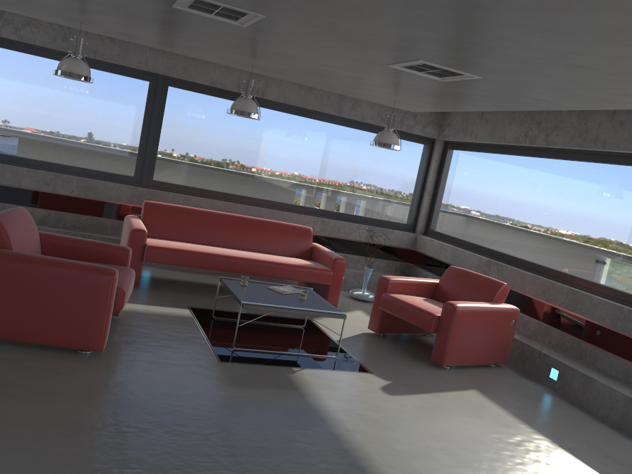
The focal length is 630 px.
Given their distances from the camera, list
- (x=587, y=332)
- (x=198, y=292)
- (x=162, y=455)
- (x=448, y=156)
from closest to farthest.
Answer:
(x=162, y=455)
(x=587, y=332)
(x=198, y=292)
(x=448, y=156)

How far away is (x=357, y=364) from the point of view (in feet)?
19.1

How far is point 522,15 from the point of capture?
314 cm

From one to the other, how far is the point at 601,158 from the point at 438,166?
3.17 m

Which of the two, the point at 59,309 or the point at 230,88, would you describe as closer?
the point at 59,309

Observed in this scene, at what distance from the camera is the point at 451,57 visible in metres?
4.45

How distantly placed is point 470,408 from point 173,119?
17.8 ft

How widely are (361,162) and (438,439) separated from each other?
222 inches

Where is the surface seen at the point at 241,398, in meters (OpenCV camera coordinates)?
(-0.53, 1.15, 4.48)

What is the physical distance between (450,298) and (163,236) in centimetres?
348

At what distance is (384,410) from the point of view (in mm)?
4814

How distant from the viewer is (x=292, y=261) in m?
7.60

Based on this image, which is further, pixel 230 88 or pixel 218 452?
pixel 230 88

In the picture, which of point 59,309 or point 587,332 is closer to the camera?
point 59,309

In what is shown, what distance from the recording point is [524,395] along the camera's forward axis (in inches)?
233

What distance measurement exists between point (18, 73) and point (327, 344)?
5057mm

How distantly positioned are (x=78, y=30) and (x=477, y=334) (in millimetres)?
5888

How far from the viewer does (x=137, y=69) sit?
8.10 metres

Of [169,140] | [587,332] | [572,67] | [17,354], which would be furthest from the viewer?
[169,140]

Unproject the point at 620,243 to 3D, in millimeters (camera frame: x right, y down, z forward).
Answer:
(3130, 70, 6522)

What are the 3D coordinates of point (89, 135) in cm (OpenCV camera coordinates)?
(-292, -131, 811)

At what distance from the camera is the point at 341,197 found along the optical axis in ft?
31.1

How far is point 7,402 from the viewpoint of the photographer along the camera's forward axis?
3.69m
